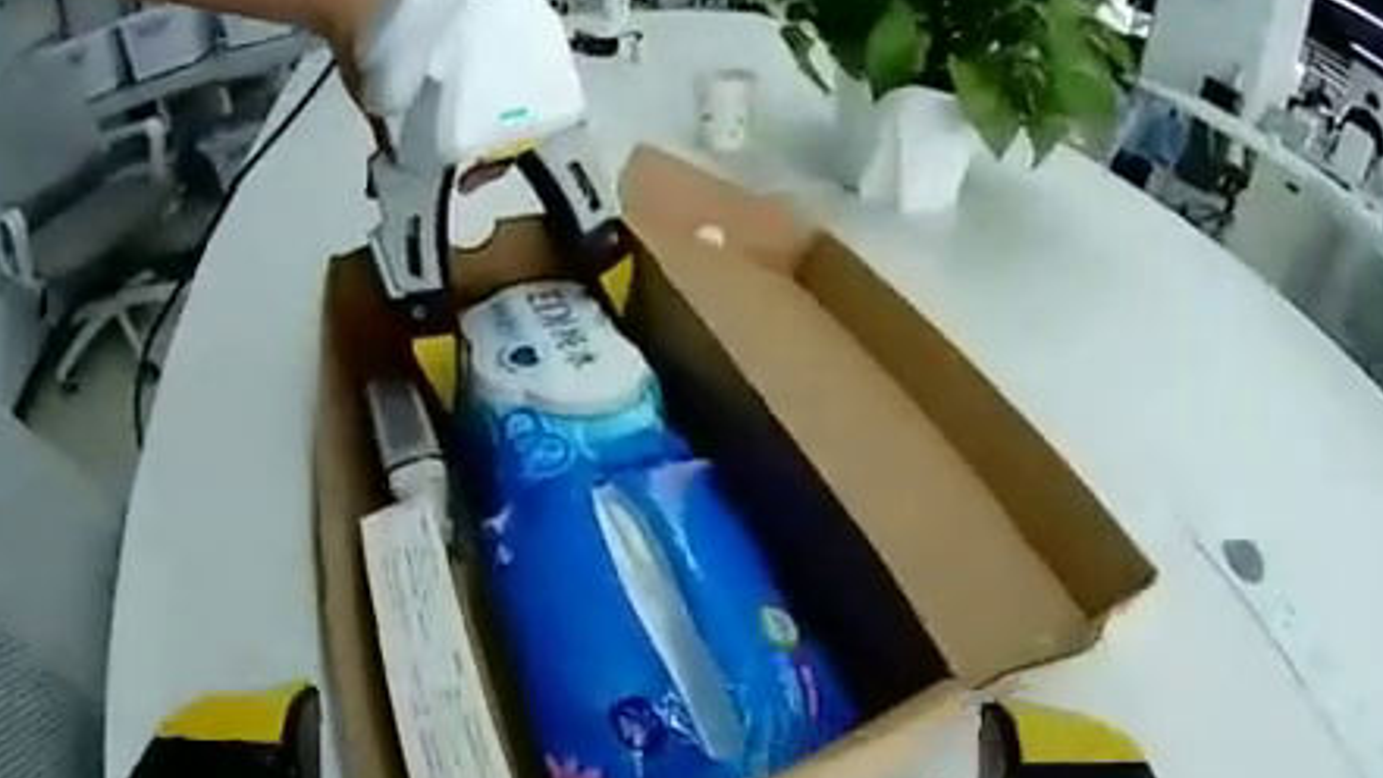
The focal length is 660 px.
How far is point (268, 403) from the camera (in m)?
0.349
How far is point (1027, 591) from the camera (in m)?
0.232
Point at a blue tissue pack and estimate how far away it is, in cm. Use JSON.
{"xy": [669, 676], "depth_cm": 18.0}
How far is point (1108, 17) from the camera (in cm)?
40.2
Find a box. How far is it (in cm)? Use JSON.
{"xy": [829, 478], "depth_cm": 20.4}
